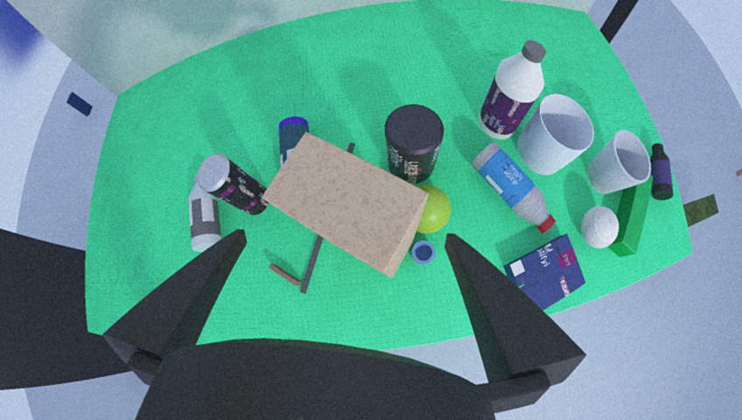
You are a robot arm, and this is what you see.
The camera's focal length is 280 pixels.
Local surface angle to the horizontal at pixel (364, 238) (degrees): 0 deg
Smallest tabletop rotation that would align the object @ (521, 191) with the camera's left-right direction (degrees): 51 deg
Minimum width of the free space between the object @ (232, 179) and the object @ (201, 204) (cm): 4.1 cm
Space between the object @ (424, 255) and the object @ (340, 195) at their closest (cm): 0.4 cm
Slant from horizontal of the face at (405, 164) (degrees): 90 deg
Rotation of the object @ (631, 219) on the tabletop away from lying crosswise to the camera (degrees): 54 deg
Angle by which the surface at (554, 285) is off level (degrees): 0 deg
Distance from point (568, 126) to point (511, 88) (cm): 15.7 cm
